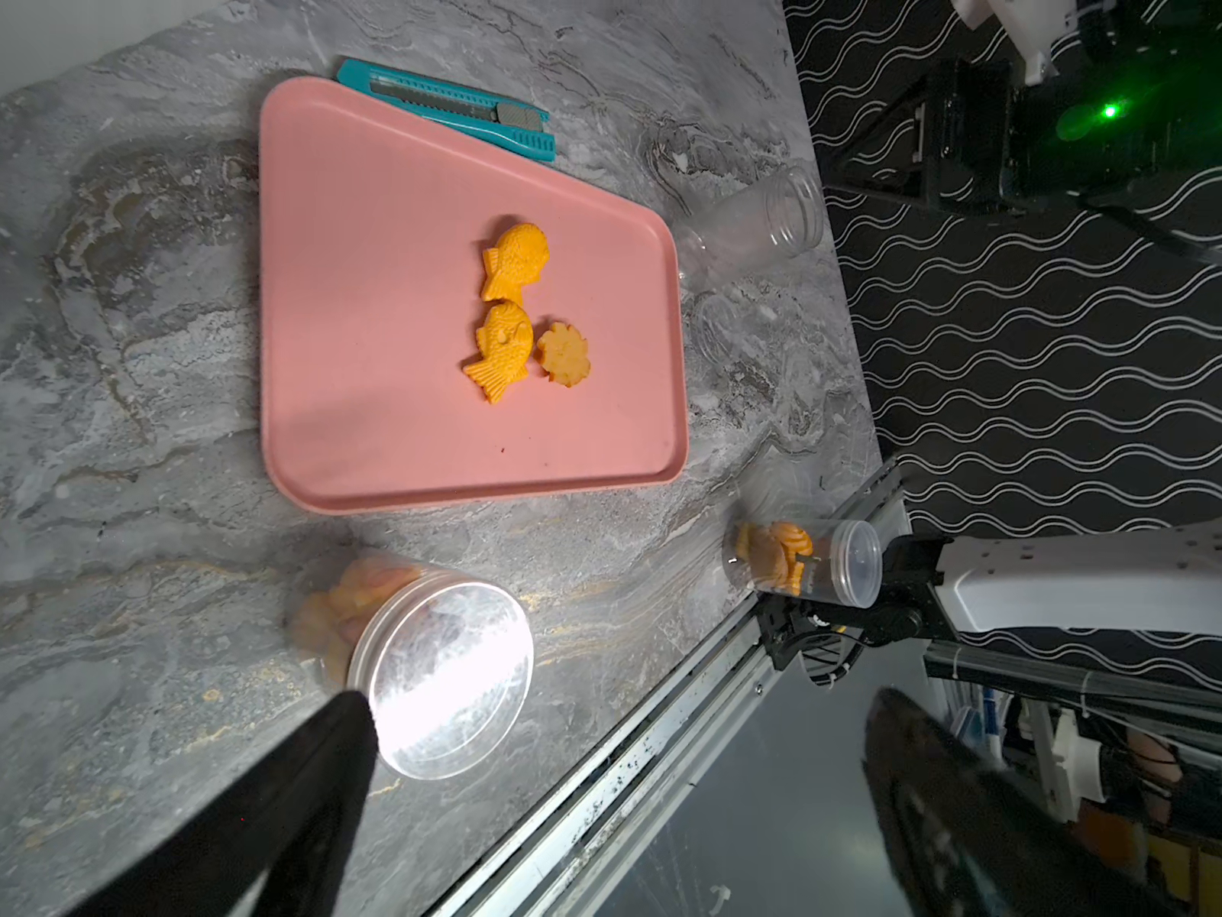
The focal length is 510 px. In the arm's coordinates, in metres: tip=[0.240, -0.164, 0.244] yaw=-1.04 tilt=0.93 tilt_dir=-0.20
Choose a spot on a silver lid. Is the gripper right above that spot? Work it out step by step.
Silver lid: at (444, 651)
Going straight down, the gripper lands at: (419, 638)
Offset right in the picture ≈ 0.010 m
Offset up in the picture ≈ -0.005 m
Picture right, in the arm's axes = (cos(yaw), sin(yaw)) = (cos(-1.04), sin(-1.04)) = (0.506, -0.862)
Picture up, in the arm's axes = (-sin(yaw), cos(yaw)) = (0.862, 0.506)
Move = offset right × picture right + offset up × picture up = 0.010 × (0.506, -0.862) + (-0.005) × (0.862, 0.506) = (0.001, -0.011) m
New position = tip + move = (0.240, -0.164) + (0.001, -0.011) = (0.241, -0.175) m
Length of the move = √(0.001² + (-0.011)²) = 0.011 m
Lined up (within 0.02 m)? 0.011 < 0.02, so yes
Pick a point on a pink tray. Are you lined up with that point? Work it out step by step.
Pink tray: at (388, 196)
Going straight down, the gripper lands at: (419, 638)
Offset right in the picture ≈ 0.013 m (as if seen from straight overhead; perspective puts the point's pixel left of the landing spot)
Offset up in the picture ≈ 0.215 m
Picture right, in the arm's axes = (cos(yaw), sin(yaw)) = (cos(-1.04), sin(-1.04)) = (0.506, -0.862)
Picture up, in the arm's axes = (-sin(yaw), cos(yaw)) = (0.862, 0.506)
Move = offset right × picture right + offset up × picture up = 0.013 × (0.506, -0.862) + 0.215 × (0.862, 0.506) = (0.192, 0.098) m
New position = tip + move = (0.240, -0.164) + (0.192, 0.098) = (0.432, -0.066) m
Length of the move = √(0.192² + 0.098²) = 0.216 m
Lined up (within 0.02 m)? 0.216 ≥ 0.02, so no
